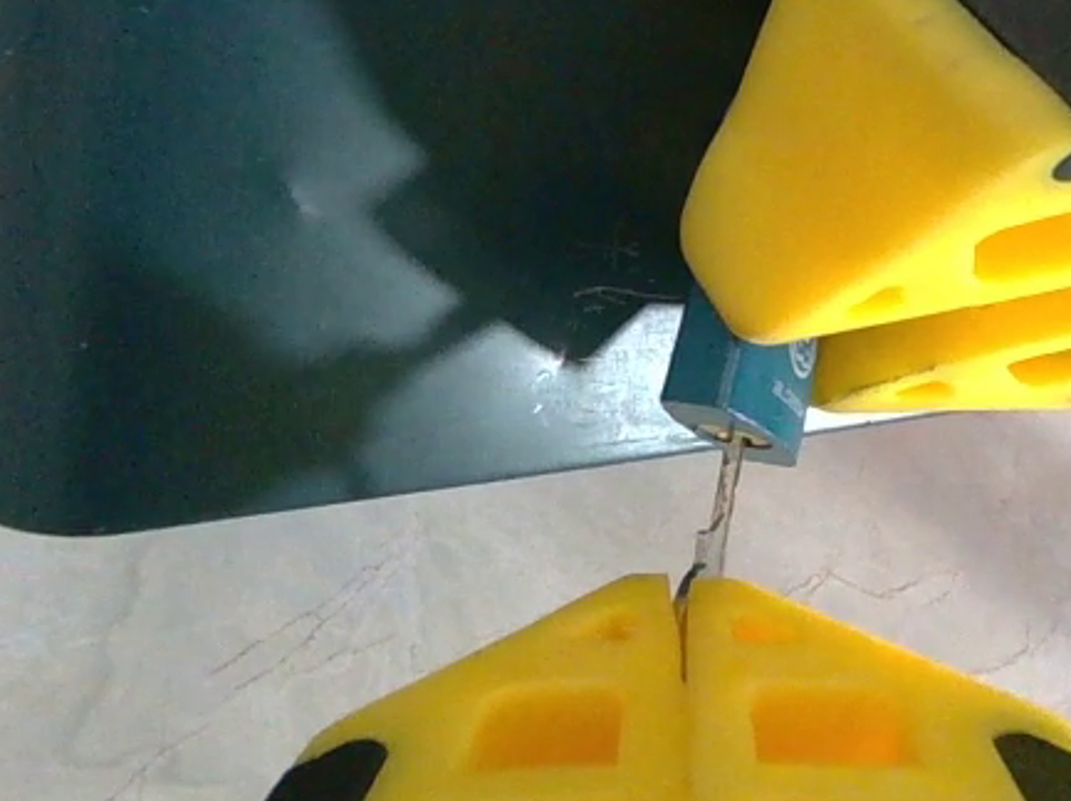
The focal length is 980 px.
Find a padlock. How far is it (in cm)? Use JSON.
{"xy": [735, 394], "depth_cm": 9.4}
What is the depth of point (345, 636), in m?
0.161
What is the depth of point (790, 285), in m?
0.086
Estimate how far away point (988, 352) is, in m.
0.093
